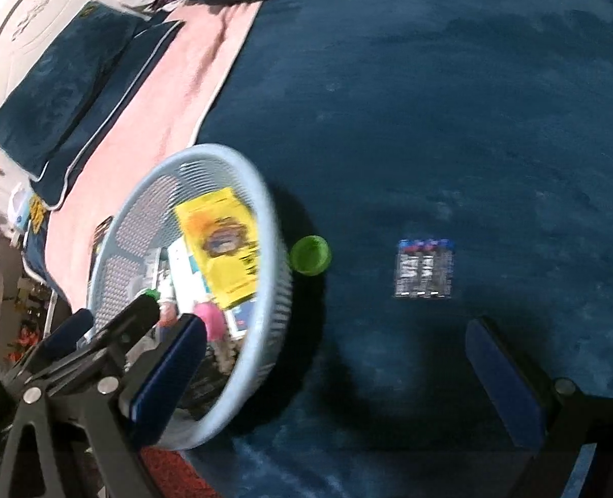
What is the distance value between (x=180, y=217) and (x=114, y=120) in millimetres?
655

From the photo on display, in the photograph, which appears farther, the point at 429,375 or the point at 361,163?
the point at 361,163

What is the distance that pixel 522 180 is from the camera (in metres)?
0.18

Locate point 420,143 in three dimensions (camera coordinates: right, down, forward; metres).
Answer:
(0.093, -0.087, 0.236)

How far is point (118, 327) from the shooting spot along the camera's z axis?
13.7 cm

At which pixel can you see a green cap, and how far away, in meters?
(310,255), 0.245 meters

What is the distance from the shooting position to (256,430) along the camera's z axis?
22.2cm

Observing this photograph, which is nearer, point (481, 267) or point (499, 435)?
point (499, 435)

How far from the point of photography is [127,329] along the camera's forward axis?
139mm

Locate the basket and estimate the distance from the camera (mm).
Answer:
(281,287), 181 mm

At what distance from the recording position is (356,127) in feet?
0.91

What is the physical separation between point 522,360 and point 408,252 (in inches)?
5.74

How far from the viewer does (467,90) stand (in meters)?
0.23

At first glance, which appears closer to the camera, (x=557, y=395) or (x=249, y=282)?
(x=557, y=395)

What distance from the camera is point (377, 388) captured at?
0.629 feet

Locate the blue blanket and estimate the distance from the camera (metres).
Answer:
(515,125), 0.196 metres

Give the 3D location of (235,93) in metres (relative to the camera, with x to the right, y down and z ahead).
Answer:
(-0.107, -0.224, 0.409)

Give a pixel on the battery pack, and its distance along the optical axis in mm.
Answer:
(424, 268), 203 mm

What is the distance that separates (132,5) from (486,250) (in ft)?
4.65

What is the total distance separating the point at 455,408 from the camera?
6.37 inches

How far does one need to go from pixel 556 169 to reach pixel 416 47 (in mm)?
205
